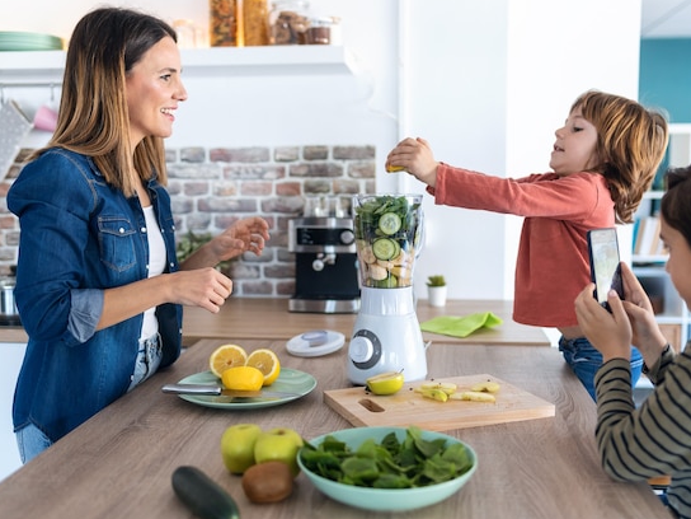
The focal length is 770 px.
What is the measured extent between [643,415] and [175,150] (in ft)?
7.68

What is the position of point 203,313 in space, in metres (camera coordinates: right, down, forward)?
(-0.50, 0.19, 2.74)

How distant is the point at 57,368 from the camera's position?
1.57 meters

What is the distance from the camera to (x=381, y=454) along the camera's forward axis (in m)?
1.07

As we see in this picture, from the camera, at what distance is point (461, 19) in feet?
9.25

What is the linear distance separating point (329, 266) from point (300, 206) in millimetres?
362

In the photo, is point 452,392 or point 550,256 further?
point 550,256

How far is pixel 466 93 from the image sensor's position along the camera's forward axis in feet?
9.33

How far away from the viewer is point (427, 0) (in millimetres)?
2826

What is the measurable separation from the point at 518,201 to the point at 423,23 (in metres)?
1.27

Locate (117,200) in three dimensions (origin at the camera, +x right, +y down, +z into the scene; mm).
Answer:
(-480, -125, 1629)

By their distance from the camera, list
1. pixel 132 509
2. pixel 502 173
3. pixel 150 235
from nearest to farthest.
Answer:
pixel 132 509
pixel 150 235
pixel 502 173

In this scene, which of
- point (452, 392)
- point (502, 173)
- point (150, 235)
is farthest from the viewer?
point (502, 173)

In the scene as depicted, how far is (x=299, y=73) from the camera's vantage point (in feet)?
9.51

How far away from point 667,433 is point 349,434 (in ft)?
1.52

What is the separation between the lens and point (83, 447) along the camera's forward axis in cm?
129

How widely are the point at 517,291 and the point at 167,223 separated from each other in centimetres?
93

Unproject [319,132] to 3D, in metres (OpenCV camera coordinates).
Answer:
(-0.10, -0.49, 2.96)

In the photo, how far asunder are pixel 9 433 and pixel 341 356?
126 centimetres

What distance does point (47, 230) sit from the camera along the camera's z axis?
1472 millimetres

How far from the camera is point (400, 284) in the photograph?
5.33 feet

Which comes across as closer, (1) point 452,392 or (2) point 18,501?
(2) point 18,501

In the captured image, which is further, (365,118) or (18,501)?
(365,118)
